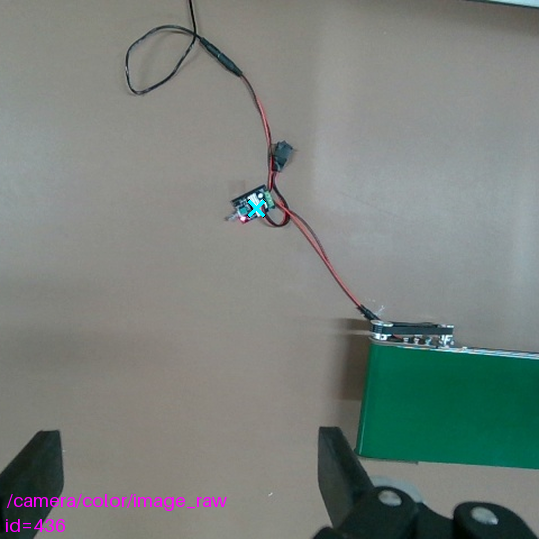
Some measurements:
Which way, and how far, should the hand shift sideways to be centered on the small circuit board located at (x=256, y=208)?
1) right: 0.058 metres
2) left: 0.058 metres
1
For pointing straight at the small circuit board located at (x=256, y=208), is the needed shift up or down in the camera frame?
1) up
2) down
1
